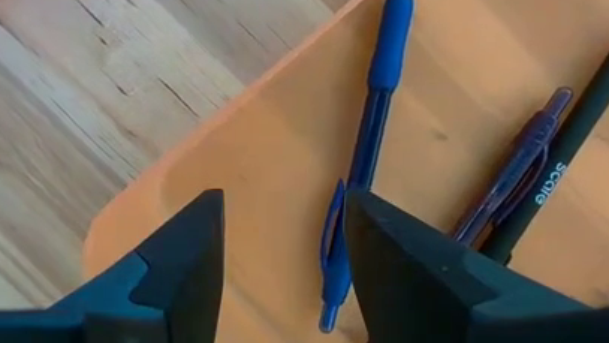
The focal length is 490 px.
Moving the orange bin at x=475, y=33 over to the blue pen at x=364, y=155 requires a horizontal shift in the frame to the left.
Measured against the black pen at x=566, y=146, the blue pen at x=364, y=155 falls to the left in the image.
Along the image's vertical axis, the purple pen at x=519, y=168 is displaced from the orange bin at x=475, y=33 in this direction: down.
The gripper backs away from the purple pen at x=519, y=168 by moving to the left.
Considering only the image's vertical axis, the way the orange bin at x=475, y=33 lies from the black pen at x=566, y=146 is up.
